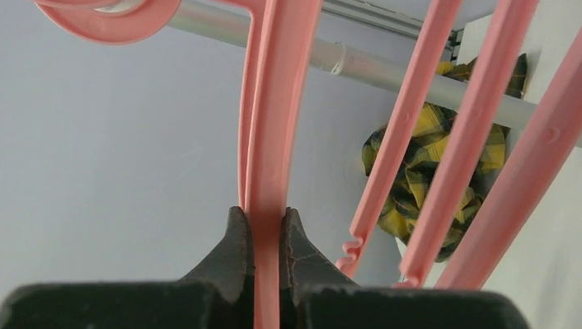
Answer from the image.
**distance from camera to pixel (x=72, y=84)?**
60.8 cm

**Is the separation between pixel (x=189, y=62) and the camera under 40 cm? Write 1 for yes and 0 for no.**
0

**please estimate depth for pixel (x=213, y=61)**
66.4 cm

